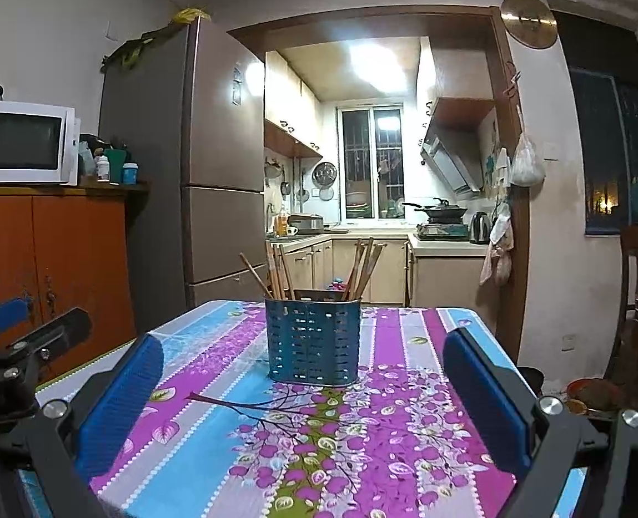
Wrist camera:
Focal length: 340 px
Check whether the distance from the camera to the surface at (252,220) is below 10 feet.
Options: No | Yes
Yes
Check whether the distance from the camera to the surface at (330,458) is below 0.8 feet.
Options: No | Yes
No
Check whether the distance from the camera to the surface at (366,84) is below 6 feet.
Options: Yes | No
No
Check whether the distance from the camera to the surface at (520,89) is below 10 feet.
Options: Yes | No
Yes
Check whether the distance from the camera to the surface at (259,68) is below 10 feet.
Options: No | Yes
Yes
